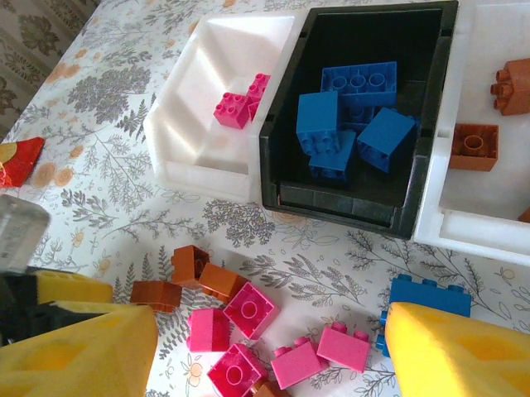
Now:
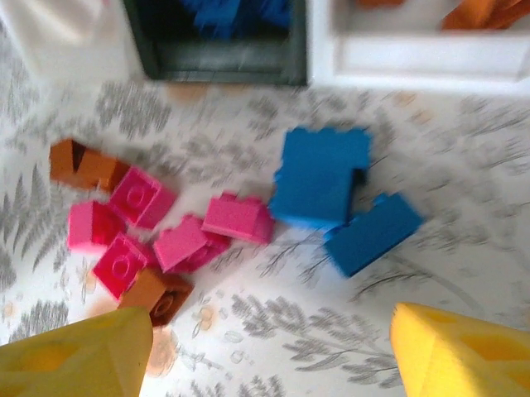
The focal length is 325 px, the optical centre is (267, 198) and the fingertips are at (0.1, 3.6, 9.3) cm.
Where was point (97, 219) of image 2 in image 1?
[215, 325]
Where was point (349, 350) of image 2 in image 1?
out of view
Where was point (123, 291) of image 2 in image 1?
out of view
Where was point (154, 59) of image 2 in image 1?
[275, 195]
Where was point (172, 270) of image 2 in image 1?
[286, 387]
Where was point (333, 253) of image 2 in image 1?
out of view
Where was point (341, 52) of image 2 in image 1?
[445, 221]
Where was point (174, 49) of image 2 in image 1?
[292, 188]
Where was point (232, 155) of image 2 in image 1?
[331, 279]
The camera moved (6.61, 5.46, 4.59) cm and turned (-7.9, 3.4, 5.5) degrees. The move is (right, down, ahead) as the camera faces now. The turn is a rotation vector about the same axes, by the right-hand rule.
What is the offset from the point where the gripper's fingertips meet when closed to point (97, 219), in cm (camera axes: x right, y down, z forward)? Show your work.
In image 1: (215, 325)
Lens distortion: small
With the camera's turn undone = (215, 325) rotated by (7.9, -3.4, -5.5) degrees = (208, 282)
Parallax in x = 208 − 97 = 111 px
Pixels from centre = 208 − 267 = -59 px
Depth = (focal length × move right − pixels from centre × move ahead) / parallax = (325 × 6.61 − (-59) × 4.59) / 111 = (2148.25 − (-270.81)) / 111 = 2419.06 / 111 = 21.8 cm
Right of the camera = (x − centre x) × depth / focal length = (97 − 267) × 21.8 / 325 = -11.4 cm
Down from the camera = (y − centre y) × depth / focal length = (219 − 198) × 21.8 / 325 = 1.4 cm
Offset = (right, down, depth) − fingertips = (-11.4, 1.4, 21.8) − (0.1, 3.6, 9.3) = (-11.5, -2.2, 12.5) cm
Is that point where the fingertips would close? no
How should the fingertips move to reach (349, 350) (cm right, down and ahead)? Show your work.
In image 1: out of view, so can't triangulate
Depth by eye ≈ 17.5 cm
Right of the camera = (x − centre x) × depth / focal length = (349 − 267) × 17.5 / 325 = 4.4 cm
Down from the camera = (y − centre y) × depth / focal length = (350 − 198) × 17.5 / 325 = 8.2 cm
Offset = (right, down, depth) − fingertips = (4.4, 8.2, 17.5) − (0.1, 3.6, 9.3) = (4.3, 4.6, 8.2) cm
Is that point where the fingertips would close? no
